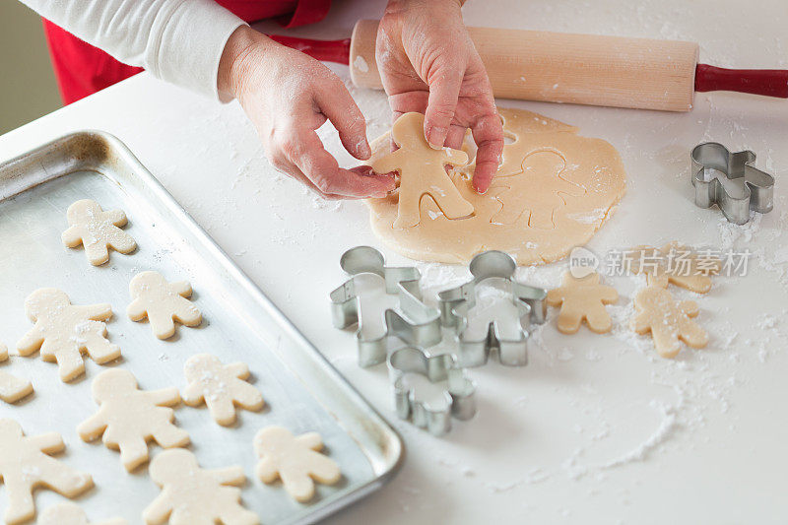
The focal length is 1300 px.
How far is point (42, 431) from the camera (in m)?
0.967
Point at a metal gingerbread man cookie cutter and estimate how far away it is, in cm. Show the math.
Position in the image: (396, 321)
Edges: (341, 258), (423, 347)
Size in the image = sqrt((423 - 341)**2 + (347 - 258)**2) = 121 px
Real size ~ 9.4 cm
Distance = focal length * real size / size in the image = 1300 * 9.4 / 121 = 101.0 cm
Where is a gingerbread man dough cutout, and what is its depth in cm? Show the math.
Position in the image: (422, 172)
Edges: (398, 118), (447, 218)
Size in the image = sqrt((447 - 398)**2 + (218 - 118)**2) = 111 px
Real size ~ 9.5 cm
Distance = focal length * real size / size in the image = 1300 * 9.5 / 111 = 111.3 cm
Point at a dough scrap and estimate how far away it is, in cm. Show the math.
Position in the image: (514, 197)
Edges: (378, 236), (623, 167)
Size in the image = sqrt((623 - 378)**2 + (236 - 167)**2) = 255 px
Real size ~ 21.6 cm
Distance = focal length * real size / size in the image = 1300 * 21.6 / 255 = 110.1 cm
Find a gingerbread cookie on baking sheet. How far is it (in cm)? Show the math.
Position in the image: (132, 418)
Edges: (93, 396), (187, 444)
Size in the image = sqrt((187 - 93)**2 + (444 - 396)**2) = 106 px
Real size ~ 7.8 cm
Distance = focal length * real size / size in the image = 1300 * 7.8 / 106 = 95.7 cm
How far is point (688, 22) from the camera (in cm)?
132.2
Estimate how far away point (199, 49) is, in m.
1.129
